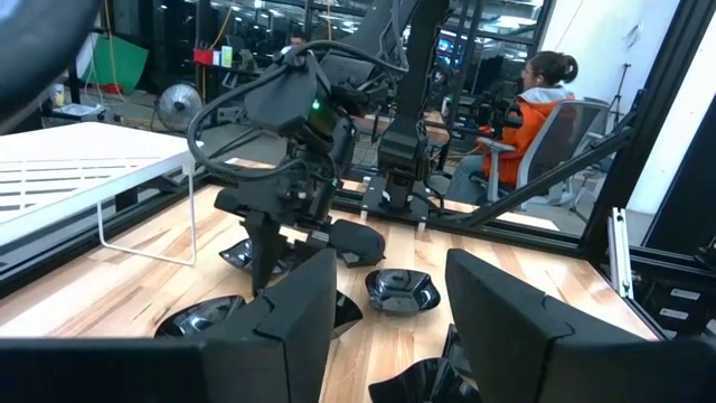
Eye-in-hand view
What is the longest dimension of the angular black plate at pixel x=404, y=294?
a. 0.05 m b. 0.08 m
b.
